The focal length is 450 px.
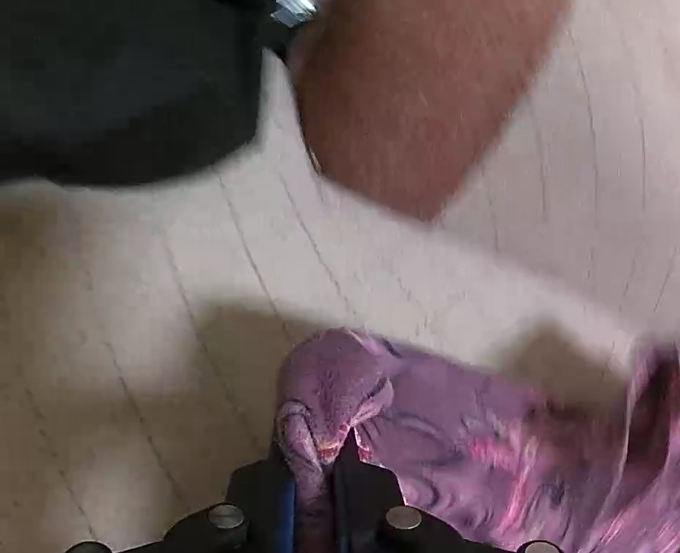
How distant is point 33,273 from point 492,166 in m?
0.216

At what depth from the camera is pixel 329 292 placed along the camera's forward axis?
0.625ft

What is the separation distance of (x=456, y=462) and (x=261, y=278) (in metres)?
0.101

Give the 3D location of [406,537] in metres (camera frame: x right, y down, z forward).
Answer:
(0.013, 0.047, 0.071)

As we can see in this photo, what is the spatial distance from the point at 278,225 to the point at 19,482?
0.467 ft

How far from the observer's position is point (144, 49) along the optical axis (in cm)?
13.2

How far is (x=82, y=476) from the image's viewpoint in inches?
4.43

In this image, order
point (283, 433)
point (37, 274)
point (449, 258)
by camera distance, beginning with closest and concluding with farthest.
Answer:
point (283, 433) → point (37, 274) → point (449, 258)

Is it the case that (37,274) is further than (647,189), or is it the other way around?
(647,189)

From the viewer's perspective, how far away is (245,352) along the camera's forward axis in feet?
0.519

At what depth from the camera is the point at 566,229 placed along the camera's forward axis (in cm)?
25.1

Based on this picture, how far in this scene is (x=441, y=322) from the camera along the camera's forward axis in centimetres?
21.6

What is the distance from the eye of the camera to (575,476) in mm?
161

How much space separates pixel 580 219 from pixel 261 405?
212 millimetres

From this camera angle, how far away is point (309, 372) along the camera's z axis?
0.119 metres

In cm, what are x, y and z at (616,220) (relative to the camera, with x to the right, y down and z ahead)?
(17.3, -3.7, 24.4)

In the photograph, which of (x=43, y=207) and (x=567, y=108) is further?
(x=567, y=108)
